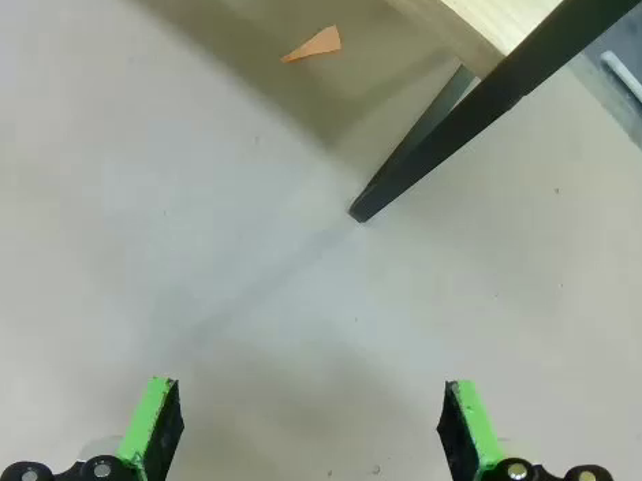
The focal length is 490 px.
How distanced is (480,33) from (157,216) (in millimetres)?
191

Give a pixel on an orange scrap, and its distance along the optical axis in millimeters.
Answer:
[313,45], 286 millimeters

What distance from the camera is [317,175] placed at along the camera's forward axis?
273 millimetres

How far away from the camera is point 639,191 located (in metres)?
0.324

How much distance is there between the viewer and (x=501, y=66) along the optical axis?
0.117 metres

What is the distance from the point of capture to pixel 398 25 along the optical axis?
301mm

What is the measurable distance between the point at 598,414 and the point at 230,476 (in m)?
0.245

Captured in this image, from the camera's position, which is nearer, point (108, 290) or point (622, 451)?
point (108, 290)

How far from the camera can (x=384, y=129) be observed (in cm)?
28.6

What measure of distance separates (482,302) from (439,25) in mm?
194

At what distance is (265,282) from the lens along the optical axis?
258mm

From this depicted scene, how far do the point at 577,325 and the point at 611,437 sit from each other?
0.297 ft

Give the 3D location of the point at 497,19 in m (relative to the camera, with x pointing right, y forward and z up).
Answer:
(0.049, 0.120, 0.060)

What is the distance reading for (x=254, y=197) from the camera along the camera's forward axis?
0.264 meters

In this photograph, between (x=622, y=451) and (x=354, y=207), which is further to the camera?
(x=622, y=451)

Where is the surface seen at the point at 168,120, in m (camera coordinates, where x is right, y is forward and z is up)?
(-0.084, 0.261, 0.067)

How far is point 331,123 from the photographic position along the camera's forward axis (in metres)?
0.280
